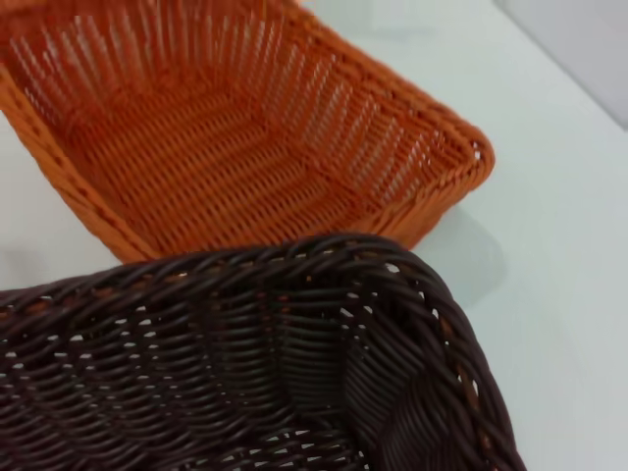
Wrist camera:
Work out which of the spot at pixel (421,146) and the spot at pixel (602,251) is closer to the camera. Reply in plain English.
Between the spot at pixel (602,251) and the spot at pixel (421,146), the nearer to the camera turns out to be the spot at pixel (421,146).

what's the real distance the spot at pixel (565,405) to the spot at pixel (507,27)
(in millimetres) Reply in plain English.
The estimated distance from the spot at pixel (507,27) to the spot at pixel (565,405) is 397 millimeters.

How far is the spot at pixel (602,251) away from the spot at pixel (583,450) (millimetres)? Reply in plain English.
In the real scene, the spot at pixel (602,251) and the spot at pixel (583,450) are separated by 154 millimeters, point to point.

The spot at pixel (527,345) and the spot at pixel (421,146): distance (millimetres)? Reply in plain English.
The distance separating the spot at pixel (527,345) and the spot at pixel (421,146) is roughly 139 millimeters.

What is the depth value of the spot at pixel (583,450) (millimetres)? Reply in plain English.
The spot at pixel (583,450) sits 328 millimeters from the camera.

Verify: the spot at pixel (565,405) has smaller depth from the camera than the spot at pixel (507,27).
yes

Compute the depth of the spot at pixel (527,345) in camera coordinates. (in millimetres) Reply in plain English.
The spot at pixel (527,345) lies at roughly 368 millimeters from the camera.

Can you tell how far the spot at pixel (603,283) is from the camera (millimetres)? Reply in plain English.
The spot at pixel (603,283) sits 406 millimeters from the camera.

